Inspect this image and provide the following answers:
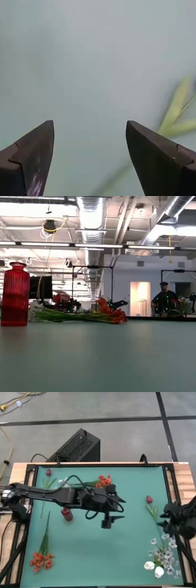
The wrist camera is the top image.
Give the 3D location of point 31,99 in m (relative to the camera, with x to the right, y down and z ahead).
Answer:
(-0.121, 0.003, 0.305)

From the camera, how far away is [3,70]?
32.5cm

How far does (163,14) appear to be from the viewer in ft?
1.044

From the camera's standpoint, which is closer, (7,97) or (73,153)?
(73,153)

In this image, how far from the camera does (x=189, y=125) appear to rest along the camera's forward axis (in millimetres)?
263

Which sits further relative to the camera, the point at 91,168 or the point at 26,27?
the point at 26,27

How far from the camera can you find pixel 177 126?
263 mm

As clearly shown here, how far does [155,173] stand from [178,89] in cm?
23.2

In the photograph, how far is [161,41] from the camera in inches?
12.08

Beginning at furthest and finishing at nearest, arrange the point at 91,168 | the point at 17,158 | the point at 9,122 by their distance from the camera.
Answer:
the point at 9,122
the point at 91,168
the point at 17,158

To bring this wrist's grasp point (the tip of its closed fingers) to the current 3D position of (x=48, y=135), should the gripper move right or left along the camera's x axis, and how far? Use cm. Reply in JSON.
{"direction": "left", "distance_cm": 2.0}

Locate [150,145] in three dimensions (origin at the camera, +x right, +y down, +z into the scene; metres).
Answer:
(0.023, 0.021, 0.080)

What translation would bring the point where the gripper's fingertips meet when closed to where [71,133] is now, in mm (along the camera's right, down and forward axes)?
(-40, 39, 175)

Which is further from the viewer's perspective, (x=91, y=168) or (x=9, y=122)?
(x=9, y=122)

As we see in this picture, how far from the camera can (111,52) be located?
31.2 centimetres

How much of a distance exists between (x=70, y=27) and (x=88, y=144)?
0.219 meters

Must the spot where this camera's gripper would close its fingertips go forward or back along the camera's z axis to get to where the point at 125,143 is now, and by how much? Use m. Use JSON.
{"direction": "forward", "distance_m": 0.162}

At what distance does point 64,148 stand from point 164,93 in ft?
0.584

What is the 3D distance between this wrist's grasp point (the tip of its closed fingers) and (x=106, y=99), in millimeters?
184

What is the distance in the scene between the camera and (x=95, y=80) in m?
0.302

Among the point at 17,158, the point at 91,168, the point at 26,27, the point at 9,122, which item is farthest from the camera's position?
the point at 26,27

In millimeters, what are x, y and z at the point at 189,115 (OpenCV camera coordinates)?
(128, 24, 265)

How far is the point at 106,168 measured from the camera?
0.873ft

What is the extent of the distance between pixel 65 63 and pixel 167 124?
0.637 ft

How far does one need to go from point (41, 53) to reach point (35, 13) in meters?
0.094

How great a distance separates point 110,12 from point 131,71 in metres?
0.123

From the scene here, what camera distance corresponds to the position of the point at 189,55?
296 mm
